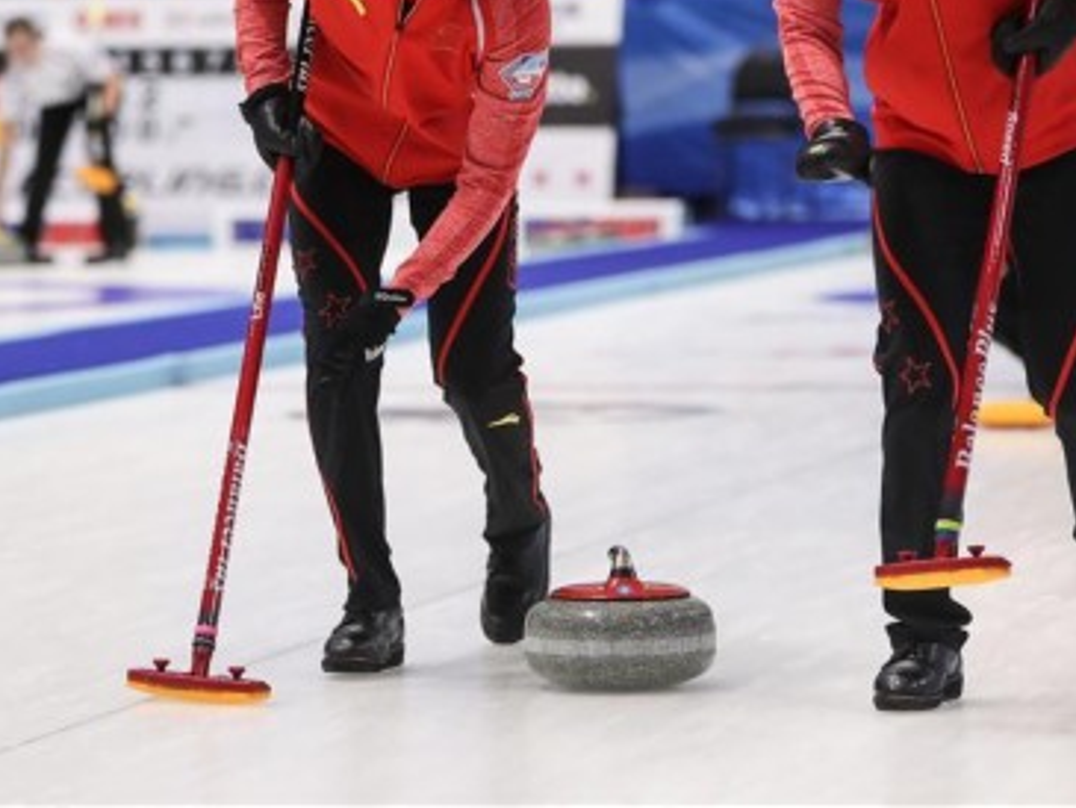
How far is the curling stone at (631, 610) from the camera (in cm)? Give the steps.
Edge pixels: (525, 626), (716, 626)
Physical size ~ 28.1 cm
Size in the image = 716 - 525 = 191 px
Focal length ~ 6030 px
Distance = focal length * physical size / size in the image = 6030 * 28.1 / 191 = 887.1 cm
